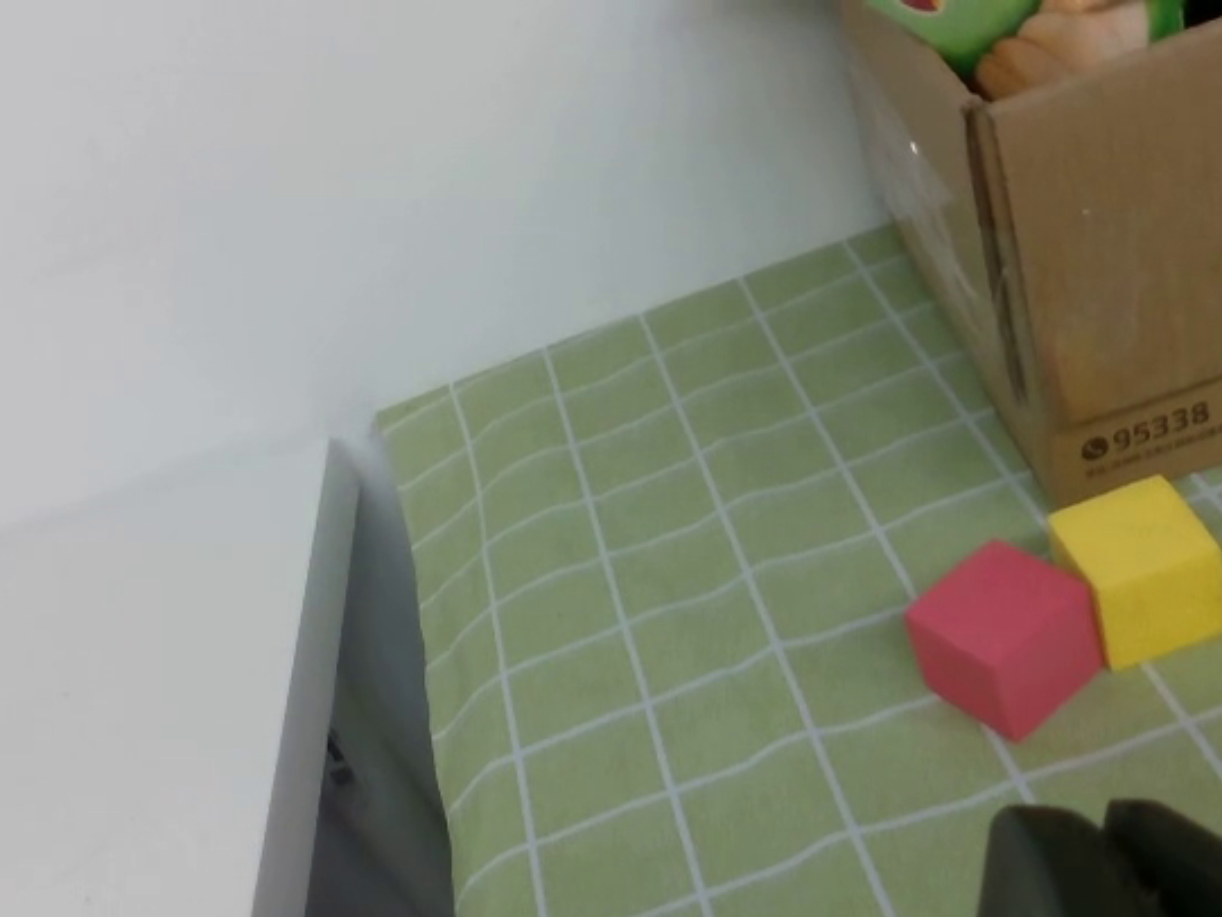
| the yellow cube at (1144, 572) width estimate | 0.038 meters |
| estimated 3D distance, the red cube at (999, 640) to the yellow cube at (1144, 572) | 0.047 meters |
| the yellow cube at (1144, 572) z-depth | 0.412 meters |
